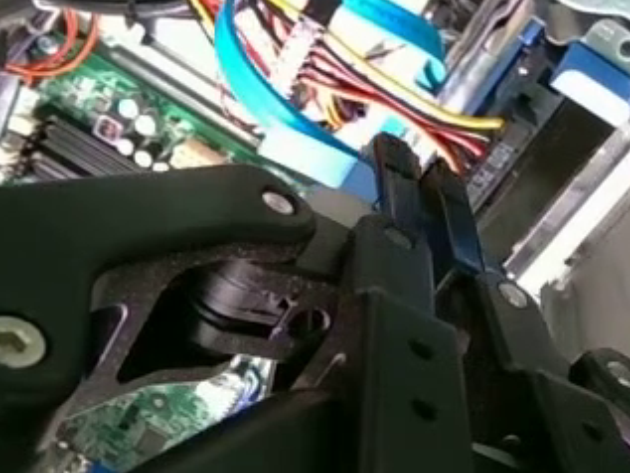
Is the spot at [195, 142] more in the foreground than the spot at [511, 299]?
No
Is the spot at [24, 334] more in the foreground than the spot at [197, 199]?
Yes
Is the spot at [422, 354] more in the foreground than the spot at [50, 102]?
Yes
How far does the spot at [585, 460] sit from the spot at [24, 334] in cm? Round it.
6 cm
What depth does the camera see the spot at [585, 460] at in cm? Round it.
9 cm
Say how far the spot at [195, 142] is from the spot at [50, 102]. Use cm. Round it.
7 cm
